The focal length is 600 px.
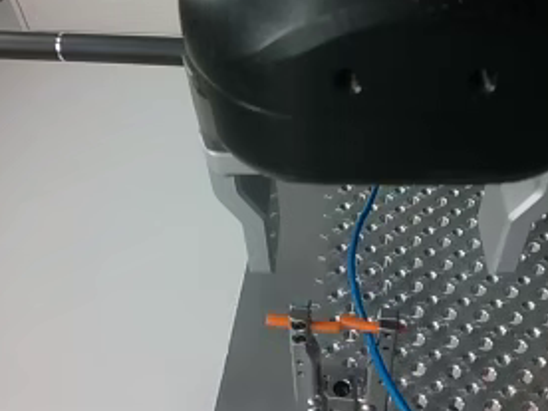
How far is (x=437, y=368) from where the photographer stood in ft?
1.101

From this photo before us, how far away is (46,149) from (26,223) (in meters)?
0.087

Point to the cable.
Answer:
[352, 261]

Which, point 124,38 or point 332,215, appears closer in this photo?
point 332,215

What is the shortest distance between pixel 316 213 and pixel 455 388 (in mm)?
160

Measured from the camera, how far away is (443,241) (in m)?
0.406

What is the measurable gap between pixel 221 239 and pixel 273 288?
6.4cm

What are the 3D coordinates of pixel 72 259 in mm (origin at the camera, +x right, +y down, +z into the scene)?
(-137, 37, 430)

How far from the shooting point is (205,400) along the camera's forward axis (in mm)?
344

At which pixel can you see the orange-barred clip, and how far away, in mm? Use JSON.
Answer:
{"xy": [338, 326], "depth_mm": 174}

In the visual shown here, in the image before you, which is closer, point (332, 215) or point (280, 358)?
point (280, 358)

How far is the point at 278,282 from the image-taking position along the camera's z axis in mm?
390

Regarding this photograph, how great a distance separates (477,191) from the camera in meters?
0.434

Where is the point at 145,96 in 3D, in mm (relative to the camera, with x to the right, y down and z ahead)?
(-116, -100, 574)

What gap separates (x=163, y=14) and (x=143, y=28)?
0.085 m

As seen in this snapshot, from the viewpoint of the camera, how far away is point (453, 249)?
397mm

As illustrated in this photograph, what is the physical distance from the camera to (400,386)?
33.4cm

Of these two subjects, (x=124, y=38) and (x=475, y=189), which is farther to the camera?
(x=124, y=38)

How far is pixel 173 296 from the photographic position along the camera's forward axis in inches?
15.63
